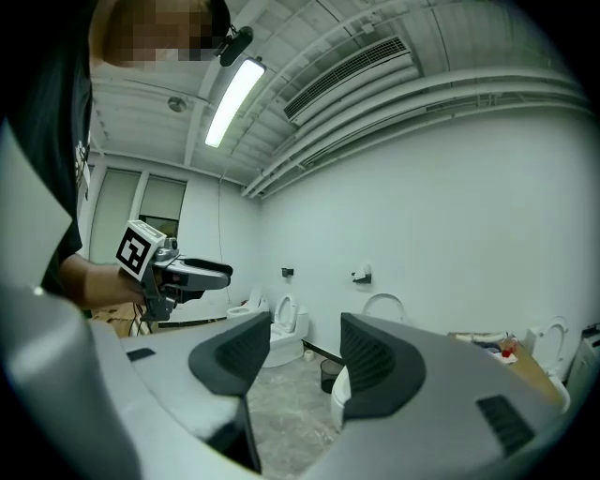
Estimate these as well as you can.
Could you estimate how far the spot at pixel (343, 196) is from the camera?
(1) 5 feet (2) 3 feet (3) 2 feet
-> (1) 5 feet
Any idea how far the spot at pixel (343, 196) is from the spot at pixel (264, 263)?
(1) 2 feet (2) 3 feet (3) 6 feet (4) 13 feet
-> (3) 6 feet
What distance is the spot at pixel (300, 340) from the camera at?
(1) 1 foot (2) 5 feet (3) 2 feet (4) 3 feet
-> (2) 5 feet
Estimate the real-world distance between the spot at pixel (236, 255) and the spot at pixel (381, 191).
(1) 9 feet (2) 15 feet
-> (1) 9 feet
Is the spot at pixel (264, 263) nearer the camera than the spot at pixel (381, 191) is?
(1) Yes (2) No
-> (2) No
Please tell me the depth of the spot at pixel (270, 220) as seen from the camera.
(1) 6 feet (2) 9 feet (3) 3 feet
-> (2) 9 feet
please estimate depth for the spot at pixel (240, 273)
(1) 40 feet (2) 4 feet (3) 9 feet (4) 19 feet
-> (3) 9 feet
